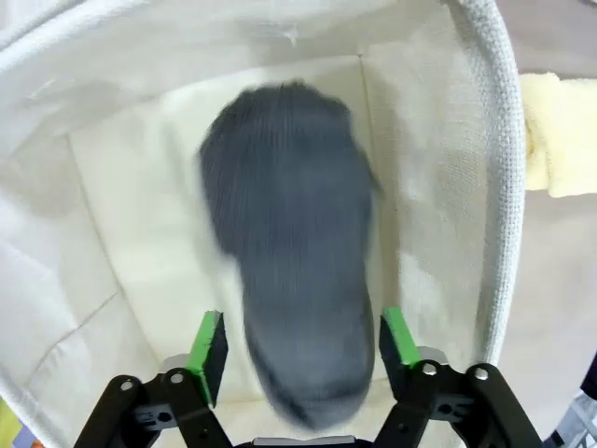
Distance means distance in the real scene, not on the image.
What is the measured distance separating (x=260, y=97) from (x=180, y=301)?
0.546 feet

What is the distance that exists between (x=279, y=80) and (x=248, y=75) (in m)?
0.02

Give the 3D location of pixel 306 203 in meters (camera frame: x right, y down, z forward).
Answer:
(0.004, -0.011, 0.138)

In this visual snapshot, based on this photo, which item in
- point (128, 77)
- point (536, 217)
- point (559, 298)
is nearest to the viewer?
point (128, 77)

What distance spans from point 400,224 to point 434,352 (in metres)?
0.11

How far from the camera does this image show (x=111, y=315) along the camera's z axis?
21.0 centimetres

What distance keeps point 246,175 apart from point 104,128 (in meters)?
0.13

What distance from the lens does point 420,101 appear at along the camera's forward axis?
12.6 centimetres

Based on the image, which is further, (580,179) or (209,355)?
(580,179)

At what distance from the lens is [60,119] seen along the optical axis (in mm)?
148

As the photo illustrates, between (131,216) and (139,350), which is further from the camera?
(139,350)

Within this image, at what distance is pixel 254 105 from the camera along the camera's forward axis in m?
0.13

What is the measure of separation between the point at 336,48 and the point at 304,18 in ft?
0.22

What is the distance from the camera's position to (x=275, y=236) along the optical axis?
0.464ft

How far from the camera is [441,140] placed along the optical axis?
11.6cm

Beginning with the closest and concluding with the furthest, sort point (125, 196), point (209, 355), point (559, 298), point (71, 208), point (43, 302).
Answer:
point (209, 355) < point (43, 302) < point (71, 208) < point (125, 196) < point (559, 298)

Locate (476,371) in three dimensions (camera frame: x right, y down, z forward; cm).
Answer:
(5.7, 4.5, 9.0)

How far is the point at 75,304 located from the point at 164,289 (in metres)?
0.07

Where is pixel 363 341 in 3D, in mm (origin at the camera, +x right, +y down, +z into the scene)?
(34, 57, 165)

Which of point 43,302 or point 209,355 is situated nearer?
point 209,355

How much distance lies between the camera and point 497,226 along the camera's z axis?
0.09m

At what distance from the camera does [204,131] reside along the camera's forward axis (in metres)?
0.20

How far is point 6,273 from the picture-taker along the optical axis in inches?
5.08
